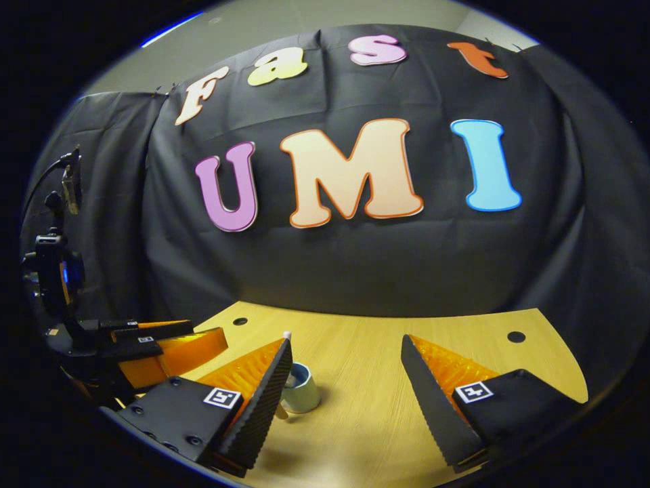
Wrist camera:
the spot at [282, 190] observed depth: 61.4 centimetres
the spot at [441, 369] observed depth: 8.5 centimetres
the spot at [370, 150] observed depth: 51.9 centimetres
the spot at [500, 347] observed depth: 33.3 centimetres
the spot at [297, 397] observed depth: 27.6 centimetres
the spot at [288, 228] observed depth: 63.8 centimetres
